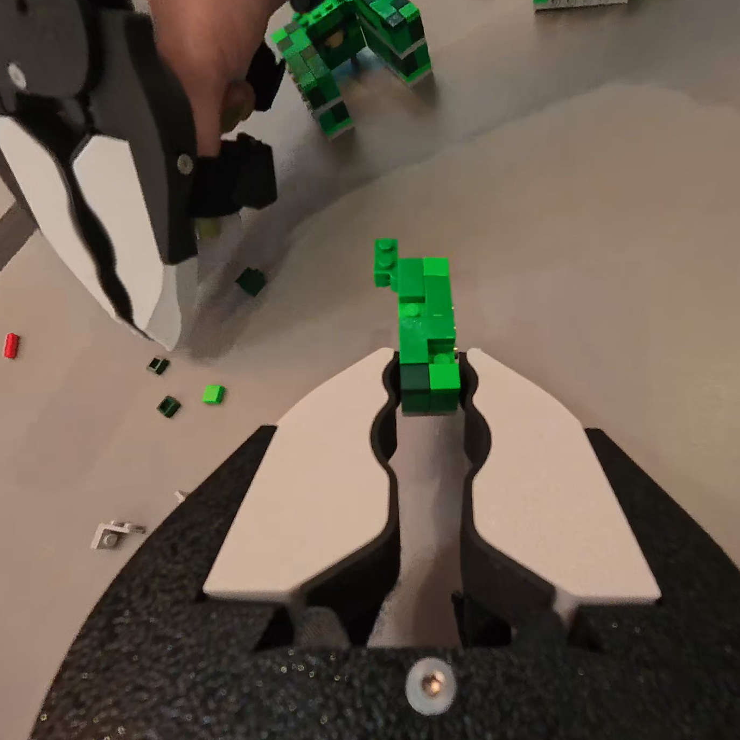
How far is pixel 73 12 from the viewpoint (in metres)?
0.13

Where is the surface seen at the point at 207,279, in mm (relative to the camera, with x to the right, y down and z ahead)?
(-82, -47, 243)

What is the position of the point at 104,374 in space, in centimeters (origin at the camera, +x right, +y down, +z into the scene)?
(-13.1, 0.3, 24.1)

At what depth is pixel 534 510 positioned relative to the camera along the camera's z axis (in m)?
0.07

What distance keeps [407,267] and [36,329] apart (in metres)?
0.24

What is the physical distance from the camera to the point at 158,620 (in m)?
0.06

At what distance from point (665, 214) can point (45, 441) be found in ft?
0.99

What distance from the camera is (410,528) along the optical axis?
5.88 inches

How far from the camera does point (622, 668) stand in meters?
0.05

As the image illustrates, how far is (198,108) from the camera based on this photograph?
0.528 feet

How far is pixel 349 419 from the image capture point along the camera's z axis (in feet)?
0.32

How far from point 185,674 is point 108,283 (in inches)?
7.16

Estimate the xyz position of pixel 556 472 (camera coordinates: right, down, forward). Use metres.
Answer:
(0.036, 0.020, 0.079)

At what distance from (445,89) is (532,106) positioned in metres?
0.05

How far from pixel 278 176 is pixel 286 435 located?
8.10 inches

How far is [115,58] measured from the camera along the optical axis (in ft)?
0.44

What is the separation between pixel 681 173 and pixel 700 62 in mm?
65

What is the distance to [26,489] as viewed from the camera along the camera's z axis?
0.745ft
